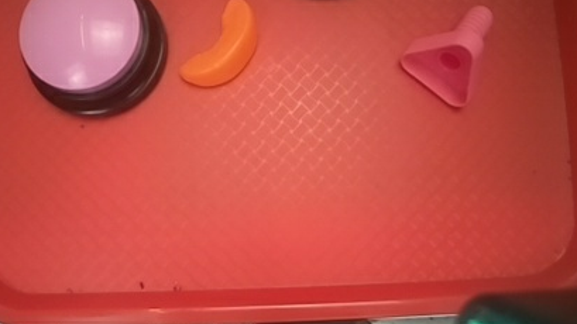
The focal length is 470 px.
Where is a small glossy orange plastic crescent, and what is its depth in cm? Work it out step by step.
Location: (223, 44)
Endpoints: (199, 86), (253, 11)
Size in pixels = √((253 - 199)² + (86 - 11)²) = 92 px
Physical size ≈ 5.7 cm
Distance from the camera = focal length · physical size / size in pixels = 470 · 5.7 / 92 = 29.1 cm
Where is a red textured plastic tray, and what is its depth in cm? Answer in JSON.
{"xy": [275, 224], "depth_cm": 28.4}
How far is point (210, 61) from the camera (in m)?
0.278
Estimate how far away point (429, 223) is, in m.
0.286
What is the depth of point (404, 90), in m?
0.292
